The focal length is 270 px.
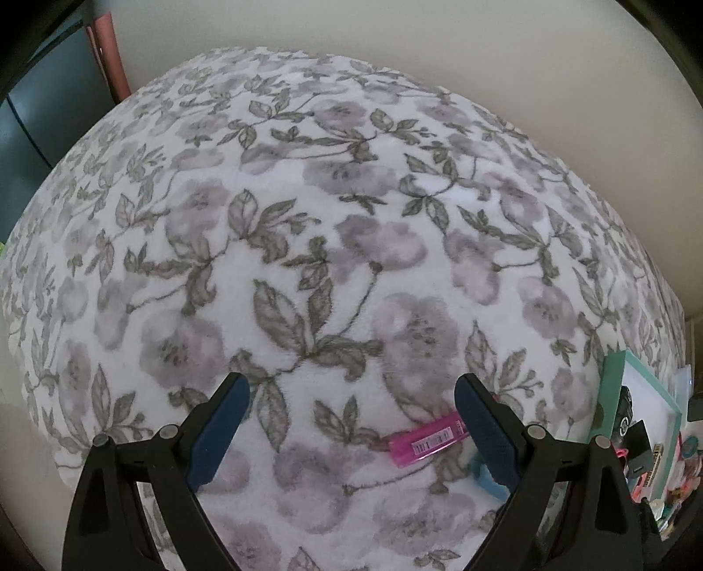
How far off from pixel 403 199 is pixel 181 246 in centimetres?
18.5

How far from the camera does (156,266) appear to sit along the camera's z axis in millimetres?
174

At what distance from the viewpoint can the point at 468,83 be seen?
0.955ft

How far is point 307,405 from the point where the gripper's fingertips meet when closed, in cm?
4.4

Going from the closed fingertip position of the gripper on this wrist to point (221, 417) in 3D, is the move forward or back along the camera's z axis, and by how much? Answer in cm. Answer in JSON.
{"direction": "back", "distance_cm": 5.0}

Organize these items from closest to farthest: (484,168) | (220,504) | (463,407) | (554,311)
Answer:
(463,407)
(220,504)
(554,311)
(484,168)

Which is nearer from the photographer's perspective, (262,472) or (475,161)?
(262,472)

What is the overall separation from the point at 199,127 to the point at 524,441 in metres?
0.39

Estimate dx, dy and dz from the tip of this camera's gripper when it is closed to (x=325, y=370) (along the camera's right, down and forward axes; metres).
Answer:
(-0.015, 0.007, 0.030)

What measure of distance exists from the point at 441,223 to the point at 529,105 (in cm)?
31.9

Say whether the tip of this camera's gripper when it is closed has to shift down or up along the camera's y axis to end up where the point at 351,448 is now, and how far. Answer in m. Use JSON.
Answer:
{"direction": "down", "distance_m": 0.054}

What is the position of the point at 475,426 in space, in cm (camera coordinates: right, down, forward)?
(4.8, 4.7, 8.7)

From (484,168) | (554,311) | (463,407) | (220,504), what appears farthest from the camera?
(484,168)

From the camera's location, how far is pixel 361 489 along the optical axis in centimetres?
13.7

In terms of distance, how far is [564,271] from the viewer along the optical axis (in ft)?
0.67

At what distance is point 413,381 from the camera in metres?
0.16

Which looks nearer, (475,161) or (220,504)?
(220,504)

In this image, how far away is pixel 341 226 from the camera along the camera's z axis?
0.20 m

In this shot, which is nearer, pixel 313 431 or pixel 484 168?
pixel 313 431

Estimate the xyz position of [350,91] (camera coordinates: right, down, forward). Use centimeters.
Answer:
(0.0, -27.4, 27.3)

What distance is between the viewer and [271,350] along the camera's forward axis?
6.37 inches

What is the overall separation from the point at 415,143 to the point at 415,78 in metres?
0.20

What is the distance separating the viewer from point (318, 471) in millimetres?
139

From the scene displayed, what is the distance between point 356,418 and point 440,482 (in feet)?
0.24

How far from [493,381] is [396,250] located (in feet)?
0.39

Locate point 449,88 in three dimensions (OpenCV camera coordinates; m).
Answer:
(0.159, -0.343, 0.312)

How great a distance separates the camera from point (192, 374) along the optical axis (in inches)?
5.95
